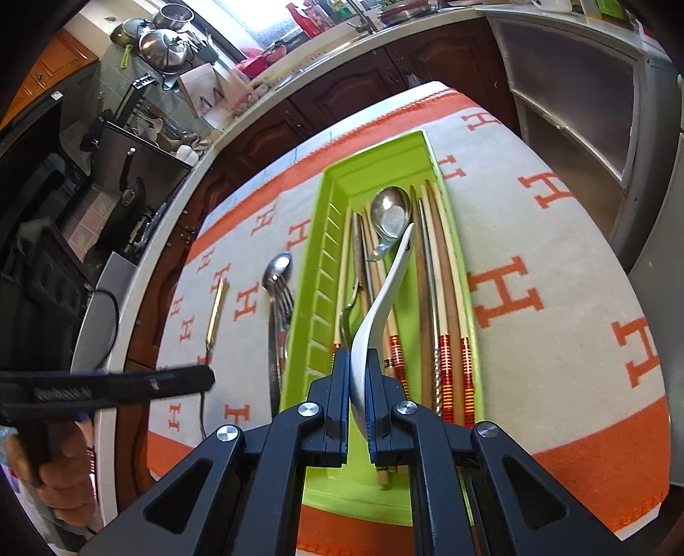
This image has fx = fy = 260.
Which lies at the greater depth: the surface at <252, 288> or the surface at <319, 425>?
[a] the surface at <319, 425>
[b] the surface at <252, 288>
[b]
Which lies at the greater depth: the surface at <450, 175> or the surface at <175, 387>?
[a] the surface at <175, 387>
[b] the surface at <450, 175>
[b]
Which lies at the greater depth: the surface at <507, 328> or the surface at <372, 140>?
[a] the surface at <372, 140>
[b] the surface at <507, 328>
[a]
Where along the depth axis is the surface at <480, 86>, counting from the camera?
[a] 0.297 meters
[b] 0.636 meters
[b]
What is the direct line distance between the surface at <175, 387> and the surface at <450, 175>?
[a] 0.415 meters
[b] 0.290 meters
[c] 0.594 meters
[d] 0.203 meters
[b]
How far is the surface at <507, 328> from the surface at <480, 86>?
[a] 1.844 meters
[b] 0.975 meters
[b]
